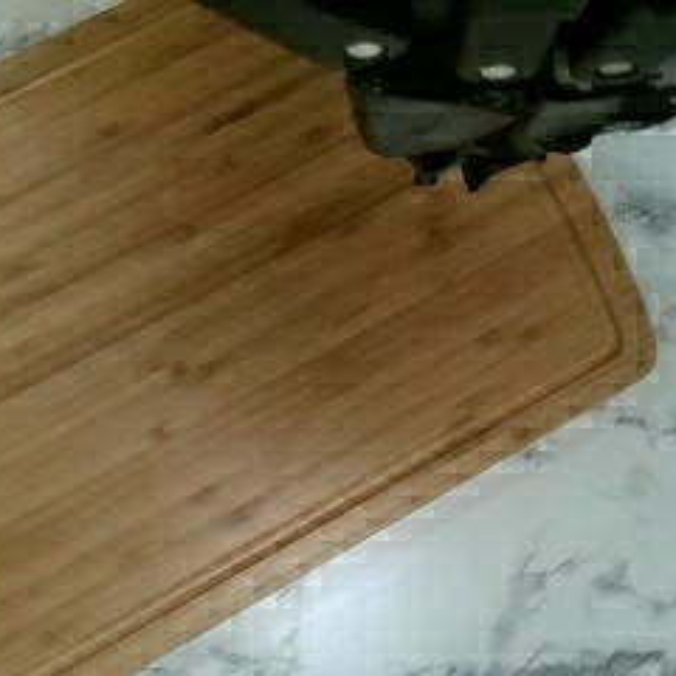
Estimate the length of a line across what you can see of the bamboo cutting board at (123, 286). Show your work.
Physical span: about 29.2 cm
Opposite edges: (11, 61), (274, 587)
Span in the image = sqrt((274 - 11)^2 + (587 - 61)^2) = 588 px
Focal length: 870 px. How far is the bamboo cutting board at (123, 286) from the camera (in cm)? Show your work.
Distance = focal length * physical span / span in the image = 870 * 29.2 / 588 = 43.2 cm
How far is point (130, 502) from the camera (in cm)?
39.6
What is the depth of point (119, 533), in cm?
39.3
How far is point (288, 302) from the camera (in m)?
0.416
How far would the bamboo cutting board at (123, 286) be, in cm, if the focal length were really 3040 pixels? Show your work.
Distance = focal length * physical span / span in the image = 3040 * 29.2 / 588 = 151.0 cm
